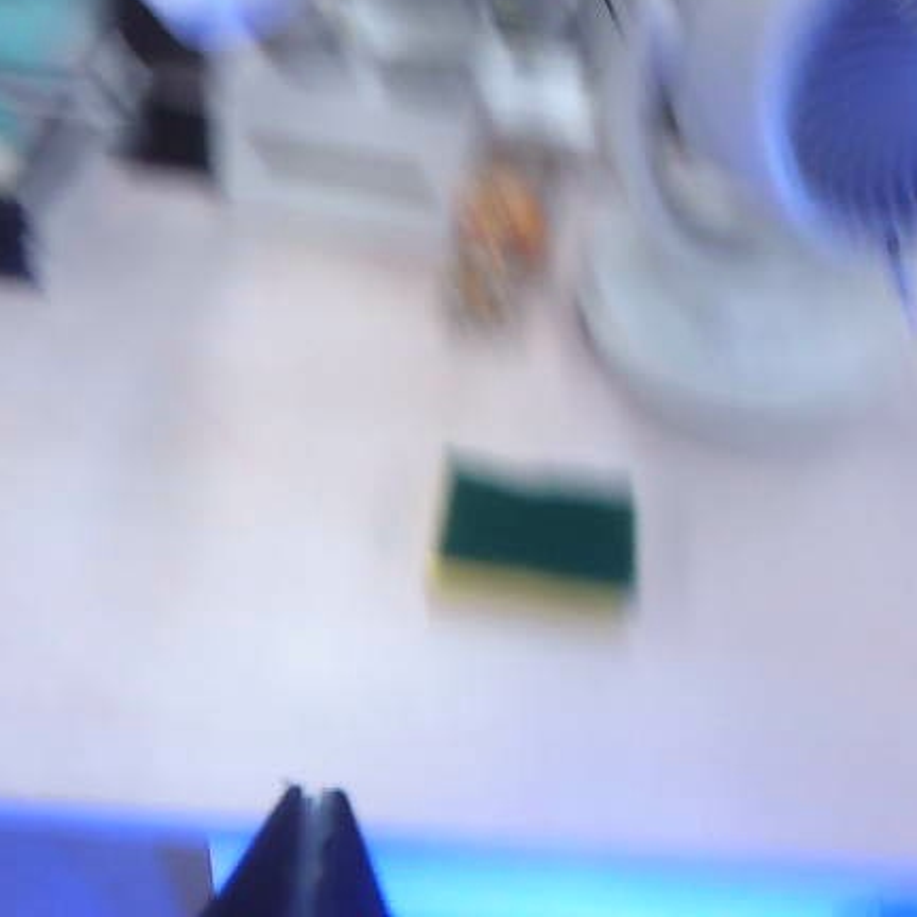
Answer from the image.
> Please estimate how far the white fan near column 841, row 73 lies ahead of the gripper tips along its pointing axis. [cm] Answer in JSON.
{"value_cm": 38.7}
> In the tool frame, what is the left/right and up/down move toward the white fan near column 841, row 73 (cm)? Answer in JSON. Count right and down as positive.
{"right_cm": 19.8, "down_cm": -0.2}
